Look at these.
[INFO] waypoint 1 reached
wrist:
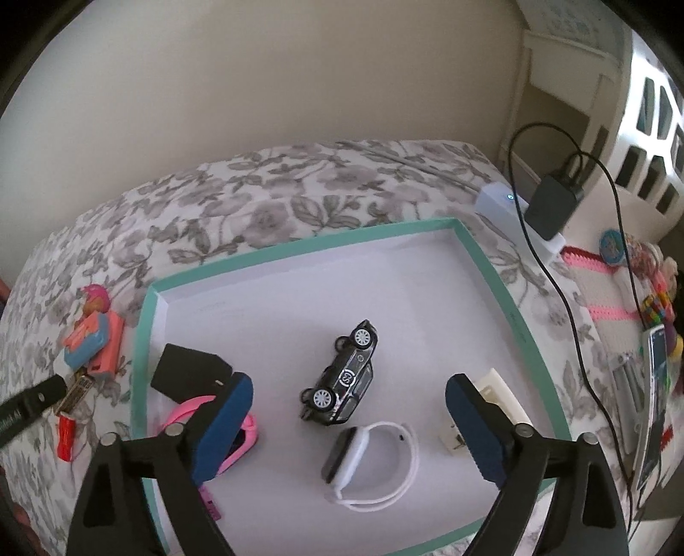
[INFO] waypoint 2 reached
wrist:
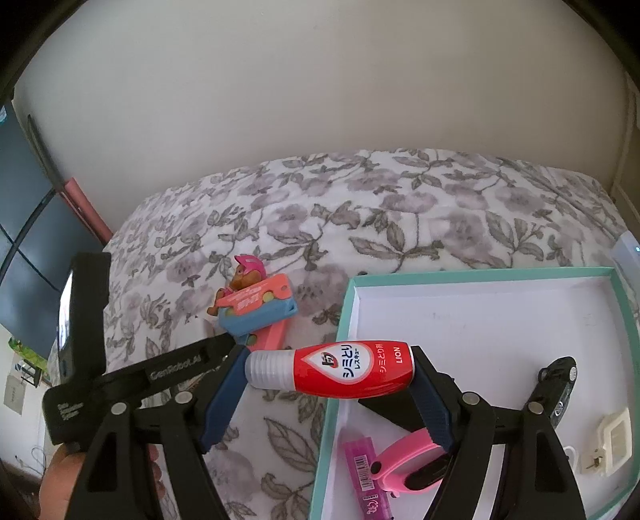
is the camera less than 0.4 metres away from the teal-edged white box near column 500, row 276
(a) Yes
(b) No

a

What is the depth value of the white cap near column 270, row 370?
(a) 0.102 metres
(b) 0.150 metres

a

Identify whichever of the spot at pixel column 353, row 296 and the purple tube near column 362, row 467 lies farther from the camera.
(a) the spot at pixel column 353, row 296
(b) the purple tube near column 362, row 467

a

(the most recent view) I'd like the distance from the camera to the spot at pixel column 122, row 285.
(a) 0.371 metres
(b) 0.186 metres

a

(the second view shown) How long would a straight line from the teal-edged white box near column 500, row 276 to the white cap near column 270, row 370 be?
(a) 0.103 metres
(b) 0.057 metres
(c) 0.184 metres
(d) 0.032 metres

c

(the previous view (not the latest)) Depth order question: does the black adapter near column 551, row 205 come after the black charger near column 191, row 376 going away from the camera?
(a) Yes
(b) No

a

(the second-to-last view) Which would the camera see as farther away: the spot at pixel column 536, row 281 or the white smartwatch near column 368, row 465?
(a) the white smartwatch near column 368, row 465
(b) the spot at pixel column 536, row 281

b

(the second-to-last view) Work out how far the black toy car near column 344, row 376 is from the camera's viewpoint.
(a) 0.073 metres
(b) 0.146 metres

b

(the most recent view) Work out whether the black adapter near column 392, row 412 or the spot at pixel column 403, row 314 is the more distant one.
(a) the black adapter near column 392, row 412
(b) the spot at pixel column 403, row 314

b

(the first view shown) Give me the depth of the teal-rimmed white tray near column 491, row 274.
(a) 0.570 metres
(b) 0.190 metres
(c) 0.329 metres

b

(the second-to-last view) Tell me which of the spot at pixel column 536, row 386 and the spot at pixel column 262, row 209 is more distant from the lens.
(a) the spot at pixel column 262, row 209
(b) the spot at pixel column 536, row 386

a

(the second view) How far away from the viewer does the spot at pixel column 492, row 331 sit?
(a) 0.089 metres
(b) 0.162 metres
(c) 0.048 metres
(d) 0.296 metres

b

